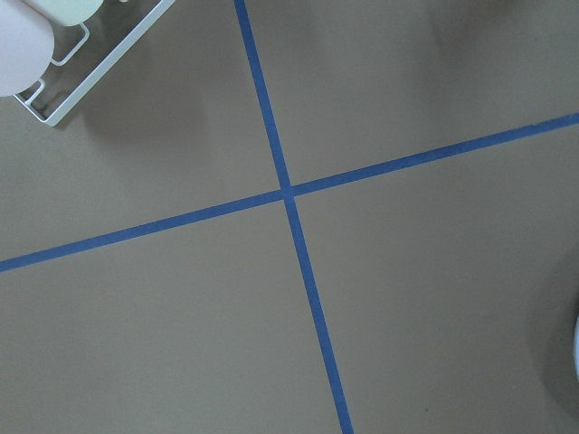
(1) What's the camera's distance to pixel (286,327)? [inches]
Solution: 15.2 in.
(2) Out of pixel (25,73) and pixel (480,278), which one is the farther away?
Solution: Pixel (480,278).
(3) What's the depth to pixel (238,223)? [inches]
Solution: 15.5 in.
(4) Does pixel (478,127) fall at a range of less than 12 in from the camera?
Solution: No.
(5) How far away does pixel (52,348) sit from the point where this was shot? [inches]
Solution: 15.6 in.
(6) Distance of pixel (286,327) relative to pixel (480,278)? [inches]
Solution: 7.2 in.
